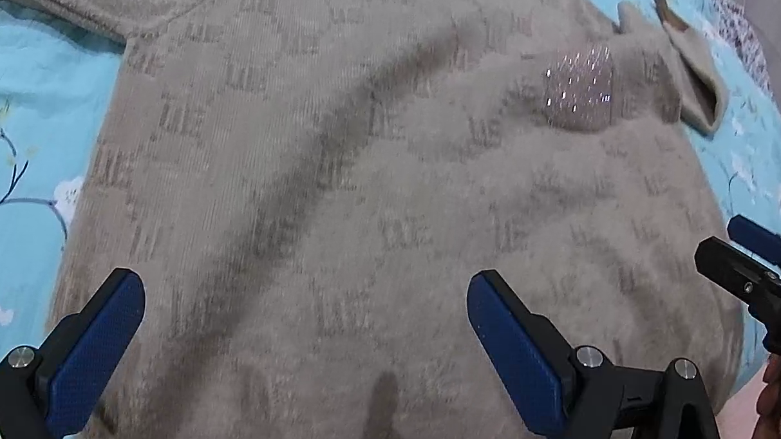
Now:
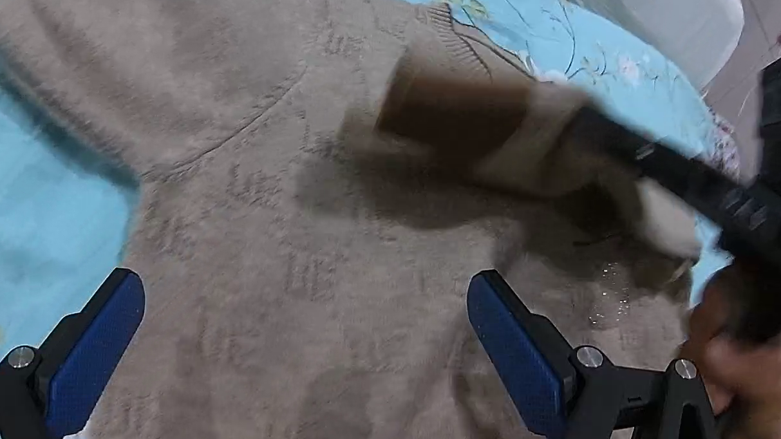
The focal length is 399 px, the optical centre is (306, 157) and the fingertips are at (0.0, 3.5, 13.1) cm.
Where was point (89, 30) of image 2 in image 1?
out of view
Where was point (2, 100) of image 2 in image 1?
[38, 26]
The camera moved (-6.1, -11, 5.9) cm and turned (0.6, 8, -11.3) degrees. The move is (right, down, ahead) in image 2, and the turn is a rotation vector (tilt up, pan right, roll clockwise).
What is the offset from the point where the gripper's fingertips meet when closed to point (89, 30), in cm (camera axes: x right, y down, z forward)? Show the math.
In image 1: out of view, so can't triangulate
Estimated depth ≈ 19.1 cm
Right of the camera ≈ -12.2 cm
Down from the camera ≈ -7.1 cm
From the fingertips = (right, down, depth) - fingertips = (-12.2, -7.1, 19.1) - (0.0, 3.5, 13.1) = (-12.2, -10.6, 6.0) cm
Between the fingers? no
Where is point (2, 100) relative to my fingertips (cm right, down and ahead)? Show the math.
In image 1: (38, 26)
Lens distortion: too large to triangulate
Estimated depth ≈ 15.8 cm
Right of the camera ≈ -15.5 cm
Down from the camera ≈ -2.9 cm
From the fingertips = (right, down, depth) - fingertips = (-15.5, -2.9, 15.8) - (0.0, 3.5, 13.1) = (-15.5, -6.4, 2.7) cm
Between the fingers? no
